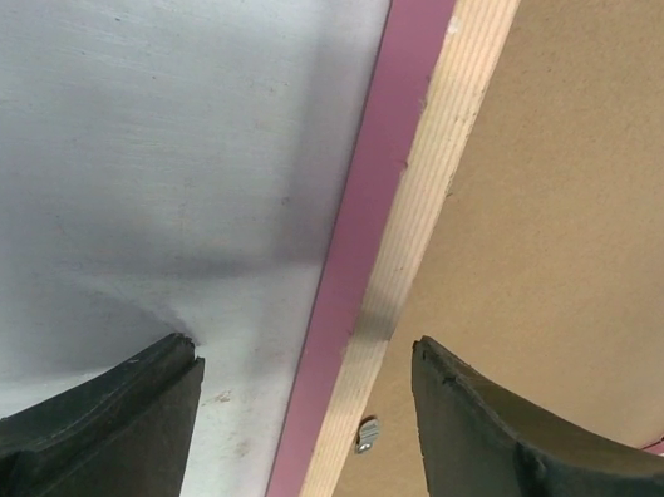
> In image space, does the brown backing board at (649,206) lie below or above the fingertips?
Above.
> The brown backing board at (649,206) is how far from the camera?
0.201 m.
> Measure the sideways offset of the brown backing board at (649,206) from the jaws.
Right 0.127 m.
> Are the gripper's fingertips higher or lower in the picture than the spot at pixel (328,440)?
Higher.
